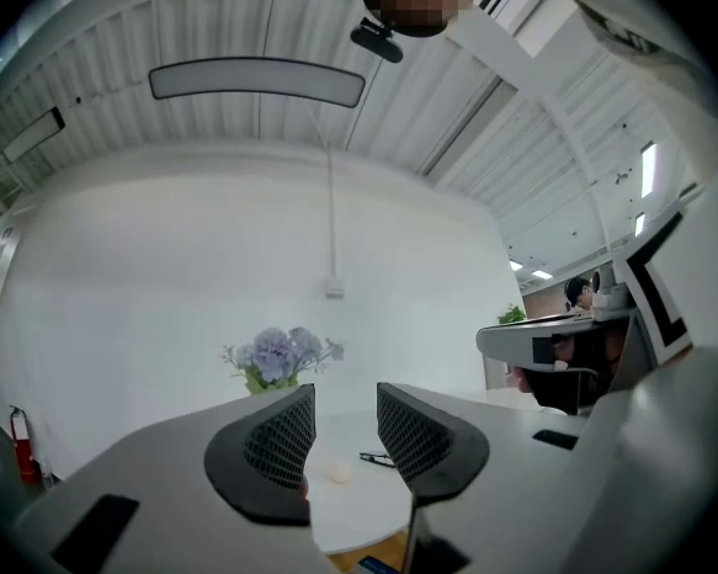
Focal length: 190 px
pixel [356, 154] distance to camera: 56.4 inches
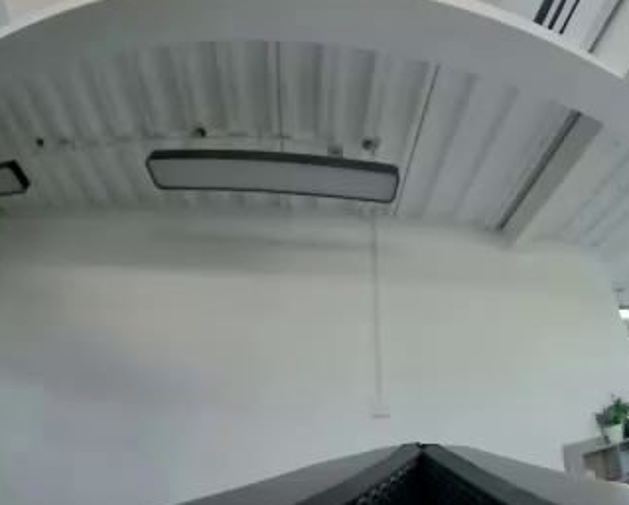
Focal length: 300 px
pixel [580, 279] distance to camera: 66.6 inches
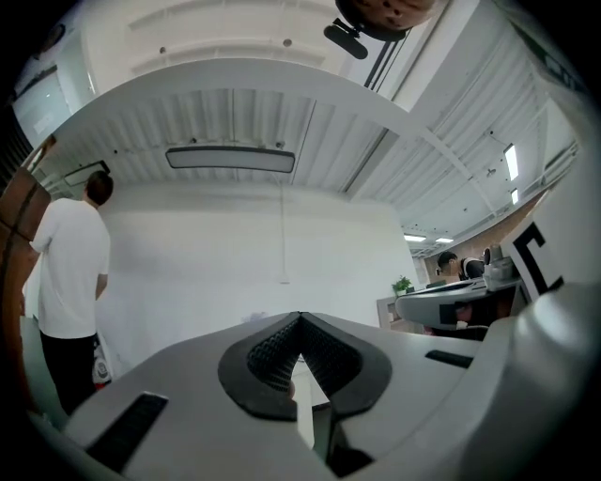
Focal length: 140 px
pixel [355, 193] distance to camera: 73.7 inches
